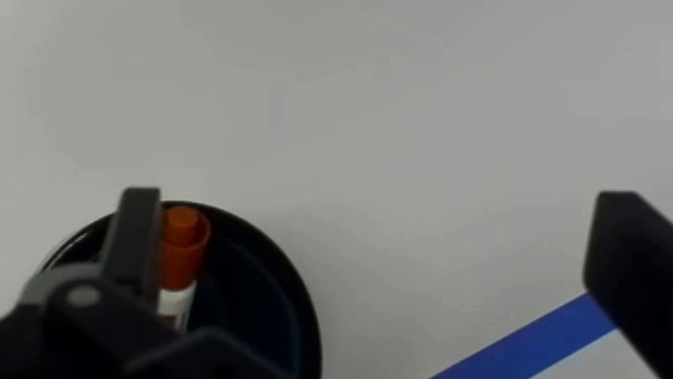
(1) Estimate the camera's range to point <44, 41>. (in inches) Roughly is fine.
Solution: Close to 13 inches.
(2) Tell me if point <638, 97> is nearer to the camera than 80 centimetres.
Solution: yes
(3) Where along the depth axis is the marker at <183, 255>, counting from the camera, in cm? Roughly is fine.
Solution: 25 centimetres.
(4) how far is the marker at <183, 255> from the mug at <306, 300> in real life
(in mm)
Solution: Straight line: 48 millimetres.
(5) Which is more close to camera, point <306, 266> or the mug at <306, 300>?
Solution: The mug at <306, 300> is in front.
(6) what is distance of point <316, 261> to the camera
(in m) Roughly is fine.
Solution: Around 0.38 metres.
